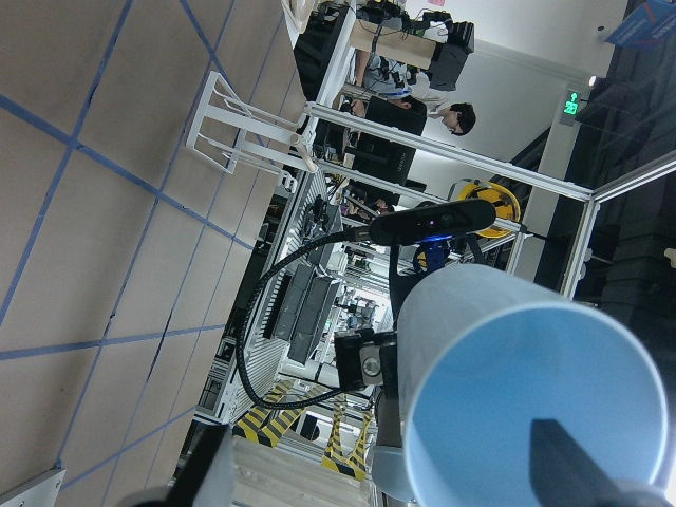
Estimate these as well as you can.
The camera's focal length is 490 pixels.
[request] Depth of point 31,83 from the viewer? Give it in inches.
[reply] About 17.2 inches from the camera.
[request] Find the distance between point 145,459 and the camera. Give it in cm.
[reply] Around 111.3 centimetres.
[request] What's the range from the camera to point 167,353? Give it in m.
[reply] 1.030 metres, roughly.
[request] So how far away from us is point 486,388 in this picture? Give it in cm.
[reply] Maybe 20.5 centimetres.
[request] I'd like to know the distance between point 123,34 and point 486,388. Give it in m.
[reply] About 0.542 metres, straight-line.
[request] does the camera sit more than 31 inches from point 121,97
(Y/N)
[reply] N
